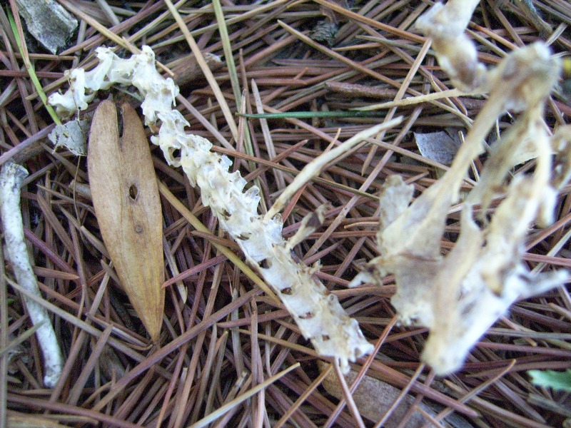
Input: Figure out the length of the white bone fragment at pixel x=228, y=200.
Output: Approximately 0.078m.
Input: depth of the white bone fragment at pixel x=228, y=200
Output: Approximately 0.108m.
